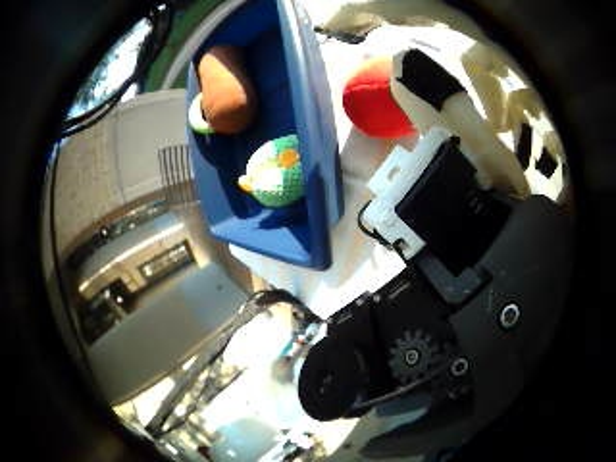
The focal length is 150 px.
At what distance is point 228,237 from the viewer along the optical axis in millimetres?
206

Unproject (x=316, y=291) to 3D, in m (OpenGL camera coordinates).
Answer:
(0.018, -0.136, -0.294)

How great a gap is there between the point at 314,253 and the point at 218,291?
399.7 centimetres

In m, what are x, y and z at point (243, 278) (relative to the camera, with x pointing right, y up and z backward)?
(-1.353, -1.061, -2.813)

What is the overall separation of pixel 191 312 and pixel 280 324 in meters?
2.083

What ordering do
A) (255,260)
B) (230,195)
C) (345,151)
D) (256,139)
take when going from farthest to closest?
(255,260)
(230,195)
(256,139)
(345,151)

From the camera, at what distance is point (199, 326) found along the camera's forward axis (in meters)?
2.290

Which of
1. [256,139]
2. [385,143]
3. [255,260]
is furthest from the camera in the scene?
[255,260]

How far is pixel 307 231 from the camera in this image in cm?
17.2

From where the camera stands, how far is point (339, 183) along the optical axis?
0.162 metres

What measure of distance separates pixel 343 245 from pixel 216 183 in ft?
0.809

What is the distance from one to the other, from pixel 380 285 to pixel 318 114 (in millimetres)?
231

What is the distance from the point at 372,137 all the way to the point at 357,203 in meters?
0.081

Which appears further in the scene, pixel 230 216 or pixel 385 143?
pixel 230 216

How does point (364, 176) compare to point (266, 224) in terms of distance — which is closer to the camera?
point (364, 176)

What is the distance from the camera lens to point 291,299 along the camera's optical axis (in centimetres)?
35.2

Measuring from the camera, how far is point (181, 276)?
9.794ft

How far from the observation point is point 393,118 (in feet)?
0.253

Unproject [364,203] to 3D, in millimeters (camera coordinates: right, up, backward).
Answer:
(70, 30, -174)

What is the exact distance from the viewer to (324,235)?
107mm

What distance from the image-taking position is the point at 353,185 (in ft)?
0.570

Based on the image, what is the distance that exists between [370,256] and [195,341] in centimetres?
384.4
